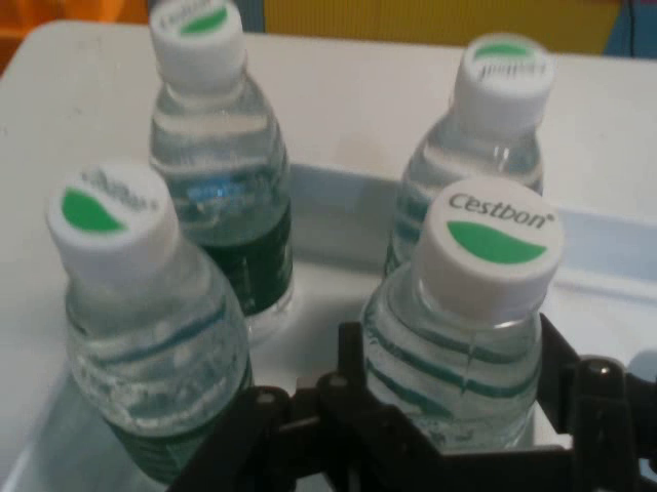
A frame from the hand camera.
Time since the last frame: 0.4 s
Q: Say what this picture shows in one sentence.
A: Four clear plastic bottles with white caps stand on a pale surface, with a black gripper at the bottom of the view.
Q: how far is it the gripped bottle seen at 482,132 to the surface at 5,321
In mm, please.
A: About 282 millimetres.
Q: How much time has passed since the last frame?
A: 0.4 s
Q: Estimate how far the surface at 518,251 lies from the surface at 149,335 in the physical scene. In mm, please.
A: Roughly 108 millimetres in a straight line.
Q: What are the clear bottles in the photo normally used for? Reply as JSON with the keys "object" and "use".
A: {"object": "plastic bottle", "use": "holding drinking water"}
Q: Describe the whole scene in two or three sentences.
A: Several clear bottles with white caps and green labels stand on a pale, tray-like surface. A black gripper reaches in from the bottom, close to the bottle at the front right. Orange, yellow and blue areas can be seen along the top edge.
